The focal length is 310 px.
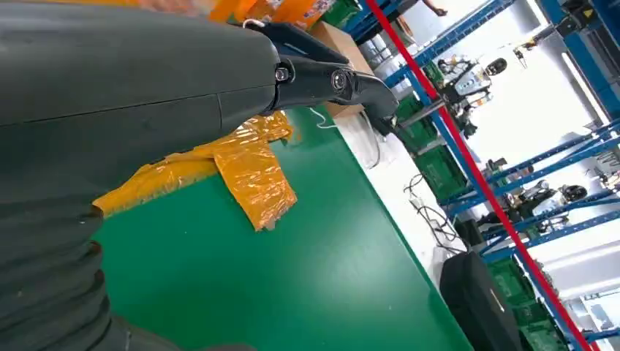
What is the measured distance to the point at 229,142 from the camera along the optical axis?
50.0 cm

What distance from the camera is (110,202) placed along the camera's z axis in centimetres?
31.8

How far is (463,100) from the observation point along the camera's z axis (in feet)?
11.611

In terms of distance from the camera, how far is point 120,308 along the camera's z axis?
27.6cm

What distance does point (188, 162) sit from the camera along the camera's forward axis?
0.428m
